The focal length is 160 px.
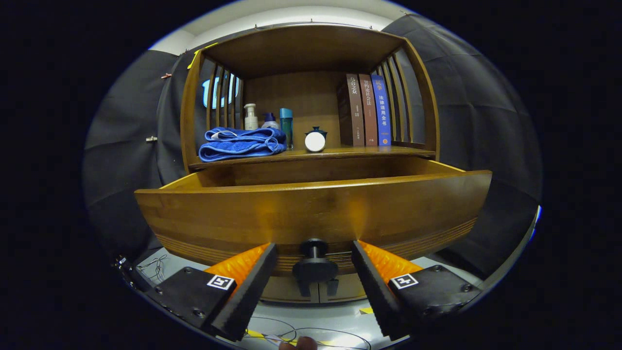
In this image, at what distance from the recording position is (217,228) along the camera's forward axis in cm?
13.8

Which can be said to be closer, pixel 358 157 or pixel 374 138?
pixel 358 157

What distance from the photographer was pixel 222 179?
1.130ft

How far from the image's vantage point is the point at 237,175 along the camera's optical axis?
0.378m

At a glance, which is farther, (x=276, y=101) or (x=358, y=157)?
(x=276, y=101)

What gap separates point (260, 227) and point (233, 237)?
39 mm

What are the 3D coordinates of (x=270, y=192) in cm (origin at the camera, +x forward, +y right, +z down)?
(12.7, -3.7, 1.0)

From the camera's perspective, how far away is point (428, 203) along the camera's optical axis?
138 millimetres

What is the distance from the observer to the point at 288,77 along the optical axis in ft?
1.645

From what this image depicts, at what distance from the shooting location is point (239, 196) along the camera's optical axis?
127mm

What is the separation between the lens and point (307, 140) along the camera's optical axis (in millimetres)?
282

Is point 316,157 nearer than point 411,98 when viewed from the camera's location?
Yes

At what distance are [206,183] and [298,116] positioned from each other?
1.401ft

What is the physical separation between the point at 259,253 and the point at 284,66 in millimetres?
646

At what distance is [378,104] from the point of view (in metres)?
0.387

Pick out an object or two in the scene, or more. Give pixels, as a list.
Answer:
- small round black drawer knob (315, 267)

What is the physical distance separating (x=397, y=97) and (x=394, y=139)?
0.488 ft

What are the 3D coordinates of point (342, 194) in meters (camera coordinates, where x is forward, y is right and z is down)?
(0.130, 0.023, 0.012)
